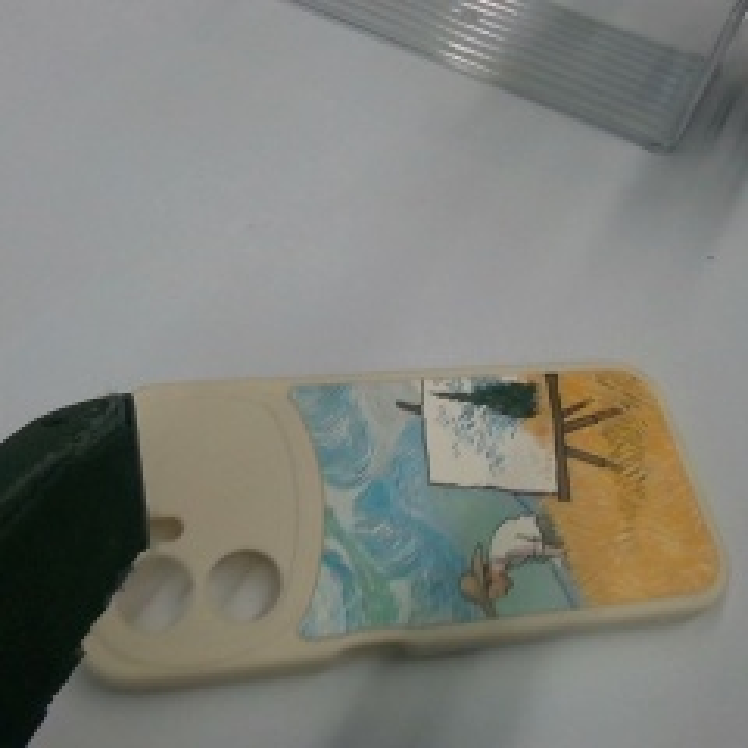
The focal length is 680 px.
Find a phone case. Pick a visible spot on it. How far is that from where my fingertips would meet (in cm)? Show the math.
Where the fingertips would meet: at (469, 419), depth ≈ 11.4 cm
Phone case: at (428, 509), depth ≈ 18.2 cm
Forward = object depth - fingertip depth = 18.2 - 11.4 = 6.8 cm
Right of the fingertips ≈ -0.5 cm
Down from the fingertips ≈ 2.9 cm
Total distance = √(forward² + right² + down²) = √(6.8² + (-0.5)² + 2.9²) = 7.4 cm
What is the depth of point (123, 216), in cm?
24.7
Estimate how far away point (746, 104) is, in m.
0.341
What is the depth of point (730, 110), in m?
0.336
